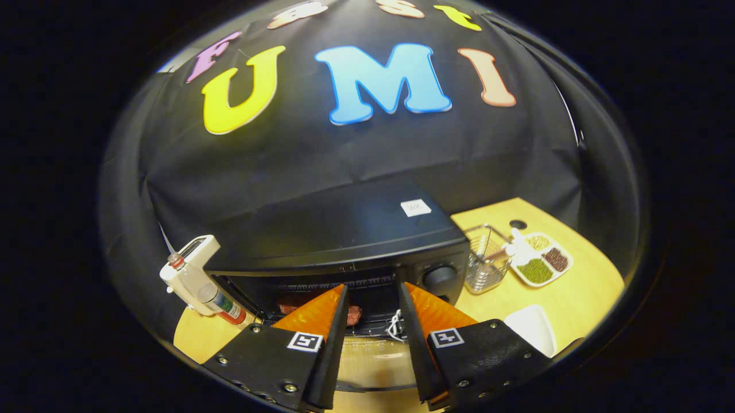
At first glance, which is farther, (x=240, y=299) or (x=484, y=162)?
(x=484, y=162)

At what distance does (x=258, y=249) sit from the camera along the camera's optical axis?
19.9 centimetres

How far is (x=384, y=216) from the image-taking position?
22.4 cm

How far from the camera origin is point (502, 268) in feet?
0.724

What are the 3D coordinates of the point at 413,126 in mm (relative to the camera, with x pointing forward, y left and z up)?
(425, -118, 249)

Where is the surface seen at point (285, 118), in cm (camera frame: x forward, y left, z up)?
(38.0, 21.3, 26.7)

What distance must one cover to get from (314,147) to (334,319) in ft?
1.423

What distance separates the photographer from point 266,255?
0.183m

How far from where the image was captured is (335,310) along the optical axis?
10.0cm

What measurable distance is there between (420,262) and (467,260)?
54mm

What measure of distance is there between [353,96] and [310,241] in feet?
1.358

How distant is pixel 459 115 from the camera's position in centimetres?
41.6

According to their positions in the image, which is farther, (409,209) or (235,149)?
(235,149)

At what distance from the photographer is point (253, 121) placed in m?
0.367

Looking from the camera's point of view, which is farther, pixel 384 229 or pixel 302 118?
pixel 302 118

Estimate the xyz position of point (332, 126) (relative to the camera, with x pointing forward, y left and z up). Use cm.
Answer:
(40.8, 8.9, 23.7)

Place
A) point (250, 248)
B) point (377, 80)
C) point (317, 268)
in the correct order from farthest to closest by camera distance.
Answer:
point (377, 80), point (250, 248), point (317, 268)

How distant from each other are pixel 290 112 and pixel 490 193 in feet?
2.097

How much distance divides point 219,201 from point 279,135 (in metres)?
0.311

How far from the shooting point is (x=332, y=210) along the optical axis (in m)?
0.276

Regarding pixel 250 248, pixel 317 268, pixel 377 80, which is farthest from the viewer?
pixel 377 80

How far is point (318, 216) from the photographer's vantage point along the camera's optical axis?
0.263 metres

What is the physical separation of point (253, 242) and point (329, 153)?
309 millimetres
